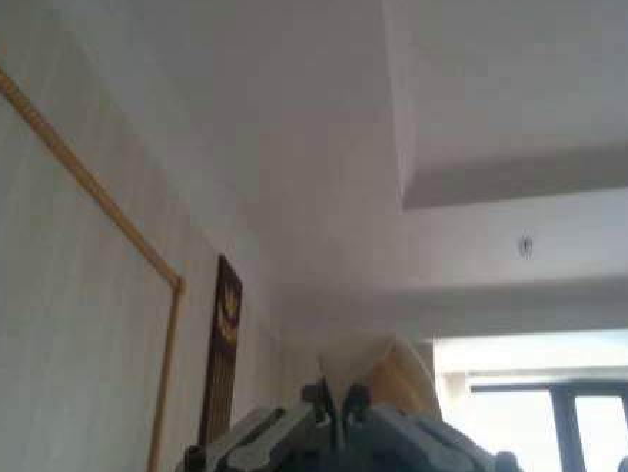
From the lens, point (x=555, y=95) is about 2.13 metres away.
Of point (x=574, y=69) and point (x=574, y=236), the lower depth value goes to point (x=574, y=69).
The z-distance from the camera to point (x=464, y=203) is 2.53 metres.
